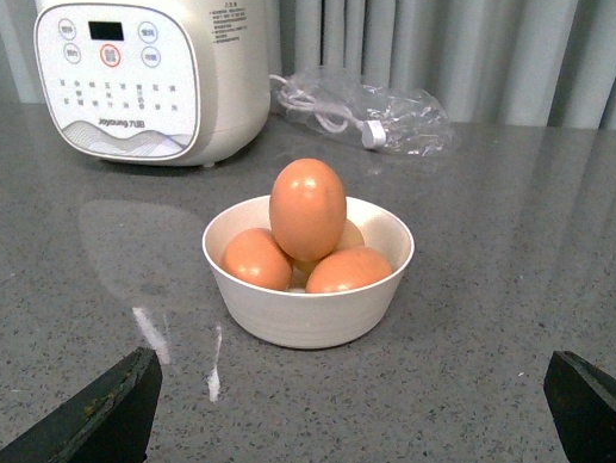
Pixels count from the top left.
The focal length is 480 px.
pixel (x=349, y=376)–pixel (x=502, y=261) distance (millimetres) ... 168
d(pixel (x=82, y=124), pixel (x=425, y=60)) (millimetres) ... 451
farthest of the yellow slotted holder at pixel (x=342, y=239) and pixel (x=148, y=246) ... Can't see any yellow slotted holder.
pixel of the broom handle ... No broom handle in view.
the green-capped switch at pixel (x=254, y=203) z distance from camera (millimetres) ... No green-capped switch visible.
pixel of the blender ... (x=151, y=72)
